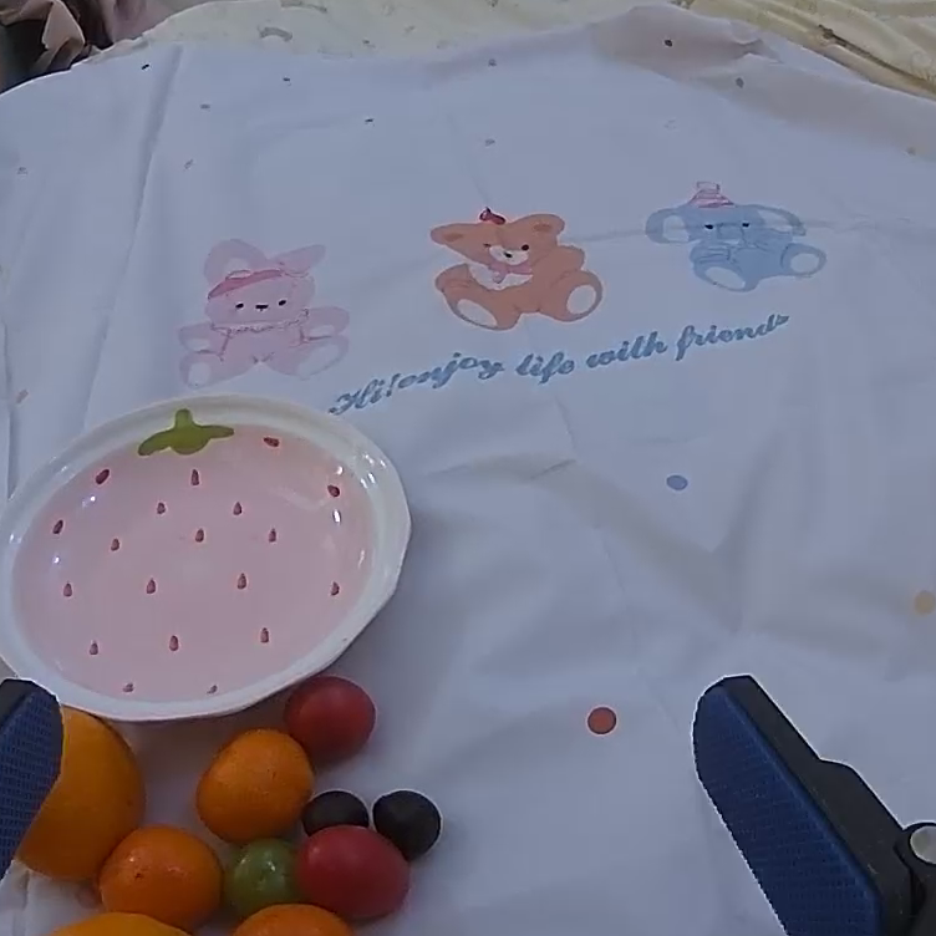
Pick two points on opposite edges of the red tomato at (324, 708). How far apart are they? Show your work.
True size ≈ 3.2 cm
Endpoints: (303, 683), (358, 749)
Size in pixels = √((358 - 303)² + (749 - 683)²) = 86 px
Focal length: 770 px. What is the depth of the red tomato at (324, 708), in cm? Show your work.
Depth = focal length · true size / size in pixels = 770 · 3.2 / 86 = 28.7 cm
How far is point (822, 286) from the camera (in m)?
0.425
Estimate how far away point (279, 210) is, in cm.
58.2
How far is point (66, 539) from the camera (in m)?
0.361
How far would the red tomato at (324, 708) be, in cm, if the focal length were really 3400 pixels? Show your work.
Depth = focal length · true size / size in pixels = 3400 · 3.2 / 86 = 126.5 cm
